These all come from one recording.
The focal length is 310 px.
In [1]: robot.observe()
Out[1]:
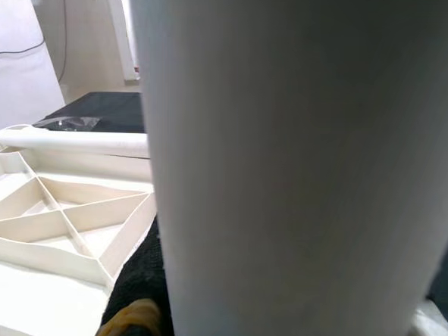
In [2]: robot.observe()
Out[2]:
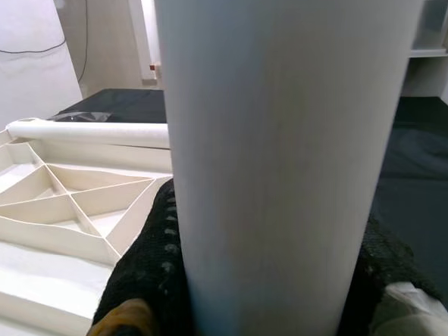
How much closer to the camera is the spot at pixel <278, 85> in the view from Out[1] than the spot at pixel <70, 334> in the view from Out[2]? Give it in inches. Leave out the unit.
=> 6.8
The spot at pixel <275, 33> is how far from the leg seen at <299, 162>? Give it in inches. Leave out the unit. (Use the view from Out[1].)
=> 0.8
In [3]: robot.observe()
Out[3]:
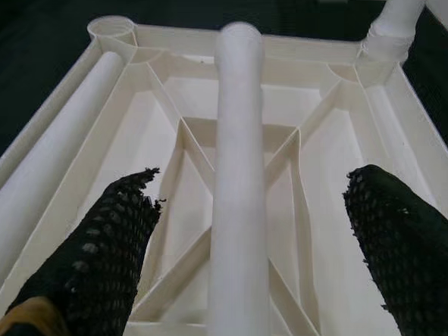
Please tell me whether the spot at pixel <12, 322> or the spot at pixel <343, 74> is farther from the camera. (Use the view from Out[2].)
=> spot at pixel <12, 322>
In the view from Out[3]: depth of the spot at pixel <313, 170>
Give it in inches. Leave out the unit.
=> 9.4
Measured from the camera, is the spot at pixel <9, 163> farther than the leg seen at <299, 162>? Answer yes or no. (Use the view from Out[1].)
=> Yes.
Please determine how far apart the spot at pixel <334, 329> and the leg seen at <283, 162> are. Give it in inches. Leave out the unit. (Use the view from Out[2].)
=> 1.5
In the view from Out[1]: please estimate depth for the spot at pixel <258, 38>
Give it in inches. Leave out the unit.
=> 1.8
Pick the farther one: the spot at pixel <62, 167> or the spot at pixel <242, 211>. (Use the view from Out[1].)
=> spot at pixel <62, 167>
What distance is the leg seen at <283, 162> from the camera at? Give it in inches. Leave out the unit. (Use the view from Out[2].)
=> 2.0
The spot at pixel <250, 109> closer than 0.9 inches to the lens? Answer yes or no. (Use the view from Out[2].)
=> No.
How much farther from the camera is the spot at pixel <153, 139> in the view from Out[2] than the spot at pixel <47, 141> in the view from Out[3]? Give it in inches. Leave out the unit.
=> 7.1
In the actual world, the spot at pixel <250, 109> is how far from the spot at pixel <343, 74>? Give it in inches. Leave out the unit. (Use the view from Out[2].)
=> 0.6
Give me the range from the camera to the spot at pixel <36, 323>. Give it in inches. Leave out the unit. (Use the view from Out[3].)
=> 2.1
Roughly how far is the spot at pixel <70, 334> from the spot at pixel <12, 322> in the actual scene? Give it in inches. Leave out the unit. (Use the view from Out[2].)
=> 2.0
